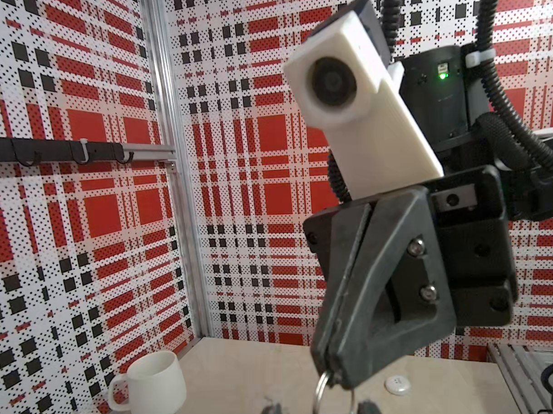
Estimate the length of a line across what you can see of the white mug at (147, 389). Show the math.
True size ≈ 14.2 cm
Endpoints: (107, 401), (183, 379)
Apparent size = √((183 - 107)² + (401 - 379)²) = 79 px
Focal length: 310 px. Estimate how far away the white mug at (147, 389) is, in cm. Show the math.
Distance from the camera = focal length · true size / apparent size = 310 · 14.2 / 79 = 55.7 cm
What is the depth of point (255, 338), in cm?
86.6
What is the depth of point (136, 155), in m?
0.63
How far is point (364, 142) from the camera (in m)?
0.15
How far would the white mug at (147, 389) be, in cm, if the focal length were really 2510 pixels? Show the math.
Distance from the camera = focal length · true size / apparent size = 2510 · 14.2 / 79 = 451.2 cm
